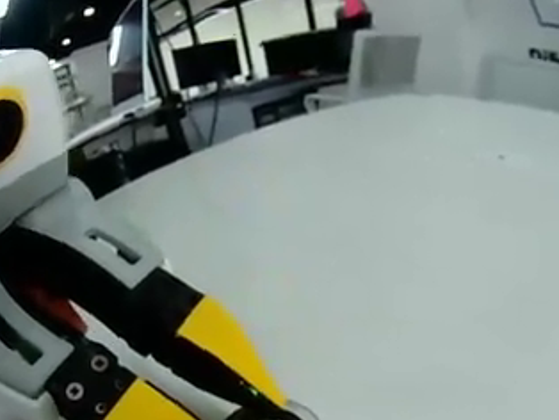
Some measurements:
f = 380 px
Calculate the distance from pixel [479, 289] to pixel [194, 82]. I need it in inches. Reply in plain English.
A straight line from pixel [479, 289] to pixel [194, 82] would be 108.6 inches long.
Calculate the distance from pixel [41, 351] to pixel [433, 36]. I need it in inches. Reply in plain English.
A straight line from pixel [41, 351] to pixel [433, 36] would be 101.2 inches long.
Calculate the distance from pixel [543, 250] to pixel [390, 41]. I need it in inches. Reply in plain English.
A straight line from pixel [543, 250] to pixel [390, 41] would be 62.5 inches long.
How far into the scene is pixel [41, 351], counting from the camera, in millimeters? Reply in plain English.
Pixel [41, 351] sits 95 millimeters from the camera.
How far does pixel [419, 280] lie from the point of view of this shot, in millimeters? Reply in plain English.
Looking through the camera, pixel [419, 280] is about 210 millimeters away.
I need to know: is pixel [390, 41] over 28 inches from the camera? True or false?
True.
